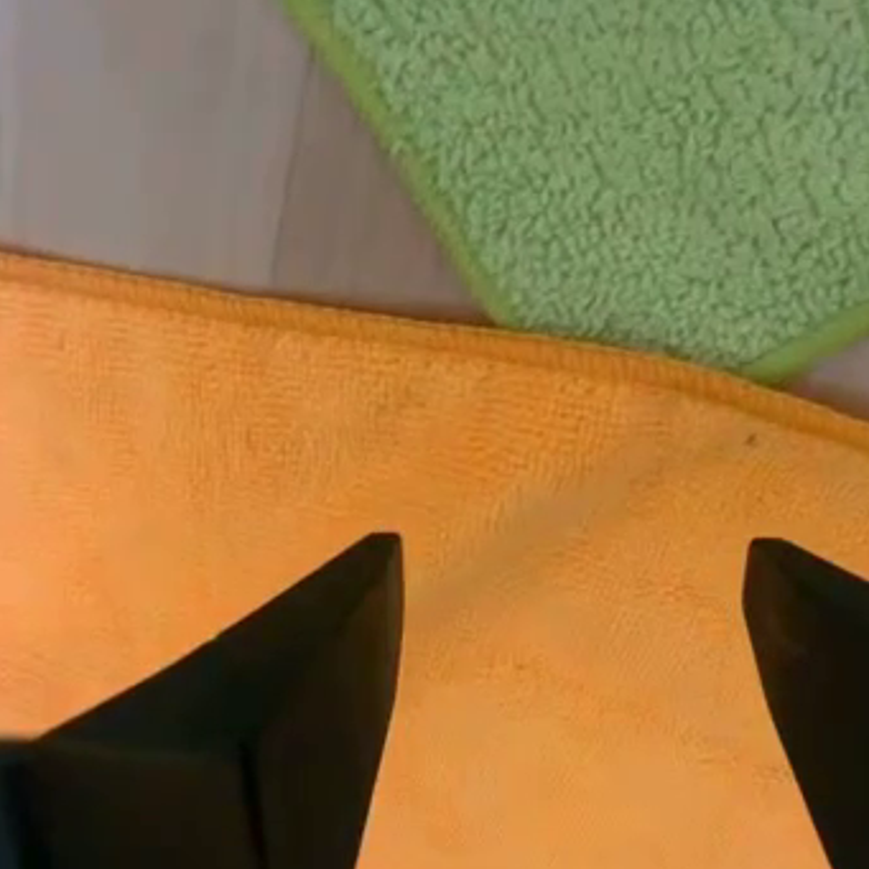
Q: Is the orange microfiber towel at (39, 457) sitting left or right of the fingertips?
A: left
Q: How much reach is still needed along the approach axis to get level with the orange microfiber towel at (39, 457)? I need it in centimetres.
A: ~5.9 centimetres
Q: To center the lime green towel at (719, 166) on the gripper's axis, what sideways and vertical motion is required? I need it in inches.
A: right: 0.8 inches / up: 2.0 inches
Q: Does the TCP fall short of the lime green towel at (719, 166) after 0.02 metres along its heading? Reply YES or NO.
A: YES
